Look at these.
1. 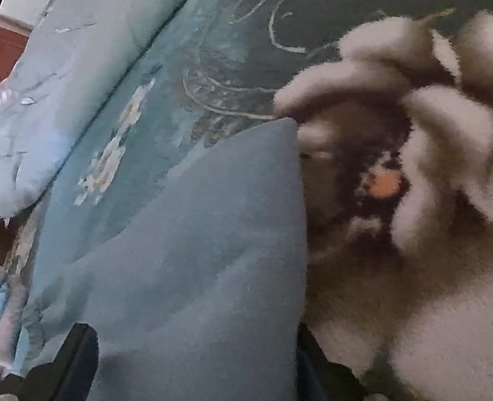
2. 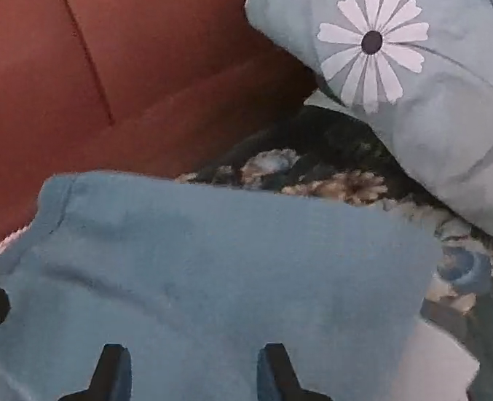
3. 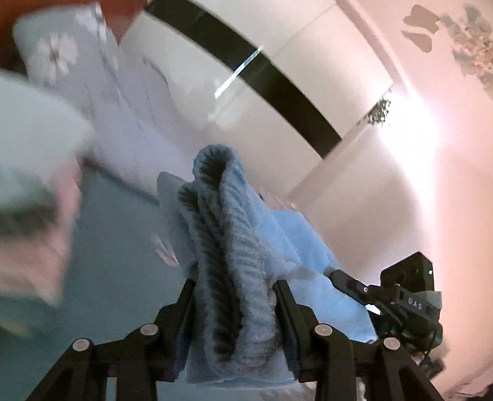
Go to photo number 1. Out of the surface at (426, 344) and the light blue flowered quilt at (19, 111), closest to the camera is the surface at (426, 344).
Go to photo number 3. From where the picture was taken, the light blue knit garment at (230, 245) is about 0.111 m away.
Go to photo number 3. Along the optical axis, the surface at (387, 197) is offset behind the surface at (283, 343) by 2.471 m.
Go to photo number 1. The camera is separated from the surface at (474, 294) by 0.083 m.
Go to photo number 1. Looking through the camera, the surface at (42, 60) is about 0.943 m away.
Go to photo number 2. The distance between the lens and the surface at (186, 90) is 0.632 m.
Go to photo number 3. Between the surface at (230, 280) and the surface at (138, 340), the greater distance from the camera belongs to the surface at (230, 280).
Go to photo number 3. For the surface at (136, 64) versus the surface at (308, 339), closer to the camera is the surface at (308, 339).
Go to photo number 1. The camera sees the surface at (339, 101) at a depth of 0.154 m.
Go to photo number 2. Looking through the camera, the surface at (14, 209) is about 0.545 m away.
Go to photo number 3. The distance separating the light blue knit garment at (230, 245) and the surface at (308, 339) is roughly 0.057 m.
